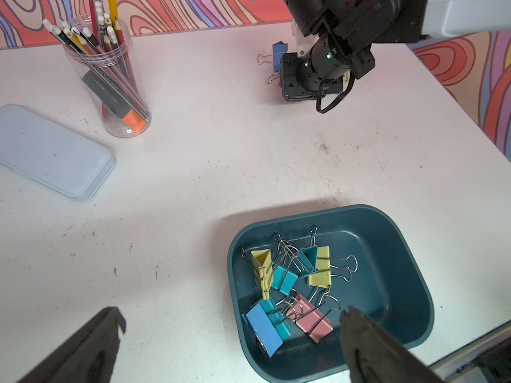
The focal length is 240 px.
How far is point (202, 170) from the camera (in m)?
0.404
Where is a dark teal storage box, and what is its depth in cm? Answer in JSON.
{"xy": [415, 273], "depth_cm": 30.3}
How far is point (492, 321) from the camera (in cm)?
34.7
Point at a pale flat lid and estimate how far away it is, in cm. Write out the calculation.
Pixel: (40, 152)
Endpoints: (29, 177), (56, 122)
Apparent span = √((56 - 29)² + (177 - 122)²) = 61 px
Physical span ≈ 9.2 cm
Distance from the camera = focal length × physical span / apparent span = 240 × 9.2 / 61 = 36.2 cm
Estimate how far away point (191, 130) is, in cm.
43.9
